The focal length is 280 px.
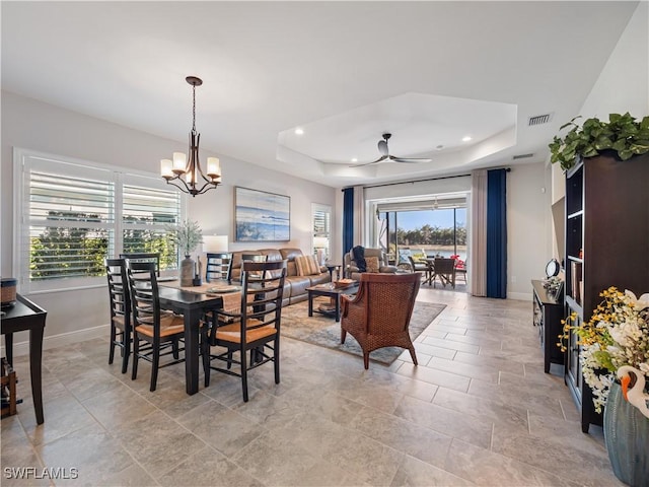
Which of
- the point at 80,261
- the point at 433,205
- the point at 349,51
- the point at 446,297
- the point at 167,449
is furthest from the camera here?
the point at 433,205

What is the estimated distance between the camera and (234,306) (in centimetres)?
238

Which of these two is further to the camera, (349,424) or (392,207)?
(392,207)

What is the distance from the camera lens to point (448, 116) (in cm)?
405

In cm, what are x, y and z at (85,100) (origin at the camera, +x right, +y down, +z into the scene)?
(-271, -162, 322)

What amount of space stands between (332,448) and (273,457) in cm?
35

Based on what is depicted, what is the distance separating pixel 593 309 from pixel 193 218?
497 cm

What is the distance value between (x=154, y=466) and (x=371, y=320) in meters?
1.93

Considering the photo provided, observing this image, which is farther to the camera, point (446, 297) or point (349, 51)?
point (446, 297)

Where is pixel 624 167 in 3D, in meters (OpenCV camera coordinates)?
(1.83, -0.46, 1.74)

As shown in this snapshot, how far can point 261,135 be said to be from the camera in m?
4.31

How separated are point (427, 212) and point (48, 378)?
9.32 m

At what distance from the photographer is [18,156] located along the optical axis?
307 cm

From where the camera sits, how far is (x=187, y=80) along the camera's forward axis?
2.82 metres

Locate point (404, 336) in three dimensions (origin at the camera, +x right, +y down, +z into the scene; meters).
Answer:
(0.80, 0.93, 2.86)

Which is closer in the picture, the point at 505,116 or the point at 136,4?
the point at 136,4

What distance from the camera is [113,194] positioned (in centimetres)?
382

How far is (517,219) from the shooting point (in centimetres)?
596

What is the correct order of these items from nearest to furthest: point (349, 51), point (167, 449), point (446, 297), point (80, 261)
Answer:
point (167, 449) → point (349, 51) → point (80, 261) → point (446, 297)

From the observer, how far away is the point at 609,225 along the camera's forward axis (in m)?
1.78

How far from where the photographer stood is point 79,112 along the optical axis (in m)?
3.49

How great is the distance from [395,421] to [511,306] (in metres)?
4.46

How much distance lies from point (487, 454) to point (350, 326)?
1570 mm
